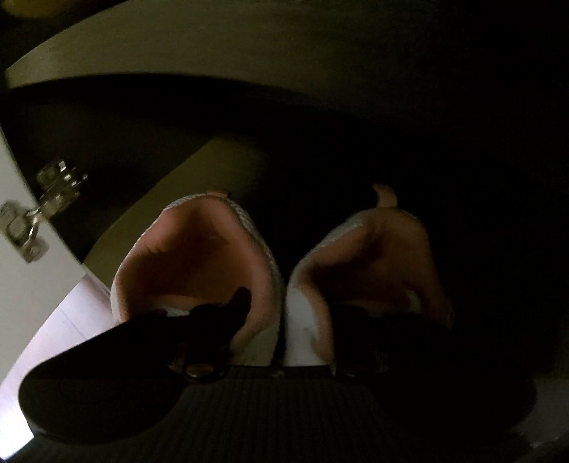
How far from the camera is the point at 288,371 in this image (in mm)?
60

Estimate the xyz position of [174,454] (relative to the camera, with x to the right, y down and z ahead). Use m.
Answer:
(-0.019, 0.038, 0.032)

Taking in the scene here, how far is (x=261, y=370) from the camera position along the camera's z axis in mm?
61

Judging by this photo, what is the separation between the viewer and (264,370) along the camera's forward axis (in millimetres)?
61

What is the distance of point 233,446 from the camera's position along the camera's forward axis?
3.6 centimetres

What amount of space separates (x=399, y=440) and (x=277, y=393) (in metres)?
0.03

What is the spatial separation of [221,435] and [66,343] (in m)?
0.49

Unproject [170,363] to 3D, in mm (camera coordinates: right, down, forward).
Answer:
(-30, 33, 60)

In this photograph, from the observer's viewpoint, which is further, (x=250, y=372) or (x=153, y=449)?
(x=250, y=372)

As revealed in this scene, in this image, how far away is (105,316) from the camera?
375mm

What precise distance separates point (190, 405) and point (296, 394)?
0.076 ft

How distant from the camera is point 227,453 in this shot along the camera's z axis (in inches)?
1.35

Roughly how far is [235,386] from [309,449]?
2.3cm

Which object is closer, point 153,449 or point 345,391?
point 153,449

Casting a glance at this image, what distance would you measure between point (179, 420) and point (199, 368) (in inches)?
0.73

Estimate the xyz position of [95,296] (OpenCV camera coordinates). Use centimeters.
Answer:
(-35.3, 11.0, 39.6)

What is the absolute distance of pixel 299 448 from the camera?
37mm

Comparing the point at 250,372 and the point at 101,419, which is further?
the point at 250,372

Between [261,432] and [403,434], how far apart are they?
1.09 inches

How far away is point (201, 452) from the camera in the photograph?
3.4 cm

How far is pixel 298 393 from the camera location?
0.05 meters
